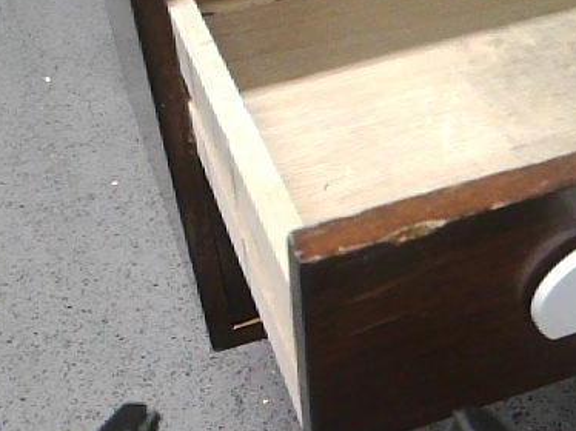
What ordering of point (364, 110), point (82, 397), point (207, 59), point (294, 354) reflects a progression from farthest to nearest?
point (82, 397) > point (364, 110) > point (207, 59) > point (294, 354)

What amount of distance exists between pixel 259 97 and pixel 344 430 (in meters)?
0.156

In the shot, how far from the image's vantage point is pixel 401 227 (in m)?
0.153

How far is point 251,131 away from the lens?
0.210 m

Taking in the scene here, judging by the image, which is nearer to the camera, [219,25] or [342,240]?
[342,240]

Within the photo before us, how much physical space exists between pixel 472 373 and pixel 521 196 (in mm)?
56

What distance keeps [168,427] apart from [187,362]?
3.6 centimetres

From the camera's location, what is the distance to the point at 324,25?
1.129ft

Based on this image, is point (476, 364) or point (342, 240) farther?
point (476, 364)

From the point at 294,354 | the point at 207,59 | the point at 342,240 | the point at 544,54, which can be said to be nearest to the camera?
the point at 342,240

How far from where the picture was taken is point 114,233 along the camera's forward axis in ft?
1.464

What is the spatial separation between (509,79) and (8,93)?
1.316 ft

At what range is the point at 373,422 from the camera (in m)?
0.193

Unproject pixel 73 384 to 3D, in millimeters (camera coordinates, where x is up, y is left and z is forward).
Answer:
(-81, 103, 364)

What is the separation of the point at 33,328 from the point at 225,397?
0.115 m

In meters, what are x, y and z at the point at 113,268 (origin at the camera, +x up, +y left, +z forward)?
(-0.030, 0.097, 0.424)

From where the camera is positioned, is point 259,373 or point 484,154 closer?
point 484,154

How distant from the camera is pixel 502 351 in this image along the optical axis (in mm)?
188

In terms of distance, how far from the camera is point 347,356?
17.2 cm

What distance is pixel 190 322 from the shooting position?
0.388m

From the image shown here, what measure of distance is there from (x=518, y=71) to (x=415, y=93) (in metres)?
0.046

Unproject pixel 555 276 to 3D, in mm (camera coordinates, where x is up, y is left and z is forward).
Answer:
(-14, -60, 169)

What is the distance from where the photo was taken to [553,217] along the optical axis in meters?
0.161
